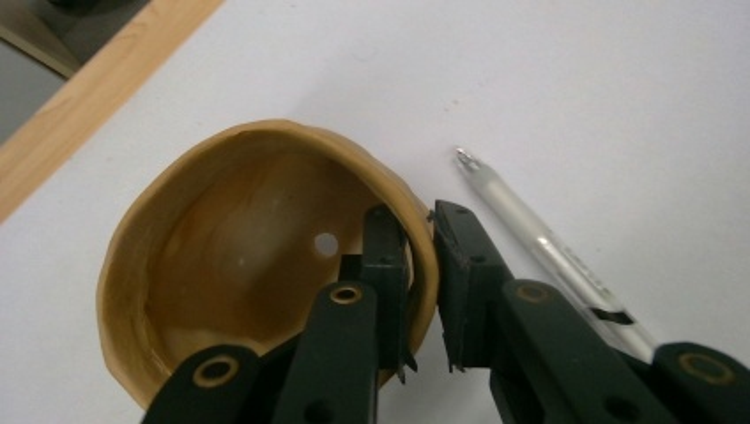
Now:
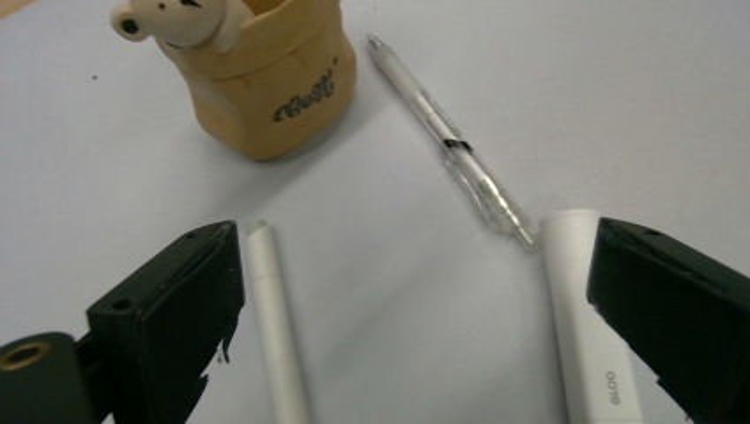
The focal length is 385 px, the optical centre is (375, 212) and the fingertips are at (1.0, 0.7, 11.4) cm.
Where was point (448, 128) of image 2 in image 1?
[593, 289]
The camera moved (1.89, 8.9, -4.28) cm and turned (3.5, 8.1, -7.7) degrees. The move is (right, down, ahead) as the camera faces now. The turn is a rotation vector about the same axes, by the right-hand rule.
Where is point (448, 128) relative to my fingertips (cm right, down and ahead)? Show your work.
Same point in image 1: (593, 289)
Lens distortion: small
Without the rotation = (593, 289) rotated by (-3.5, -8.1, 7.7) degrees = (516, 332)
Parallax in y = 332 - 128 = 204 px
Pixels from centre = 332 - 212 = 120 px
Depth = (focal length * move down - pixels from centre * move ahead) / parallax = (385 * 8.9 - 120 * (-4.28)) / 204 = (3426.5 - (-513.6)) / 204 = 3940.1 / 204 = 19.3 cm
Right of the camera = (x - centre x) * depth / focal length = (448 - 375) * 19.3 / 385 = 3.7 cm
Down from the camera = (y - centre y) * depth / focal length = (128 - 212) * 19.3 / 385 = -4.2 cm
From the fingertips = (right, down, depth) - fingertips = (3.7, -4.2, 19.3) - (1.0, 0.7, 11.4) = (2.7, -4.9, 7.9) cm
Between the fingers? no
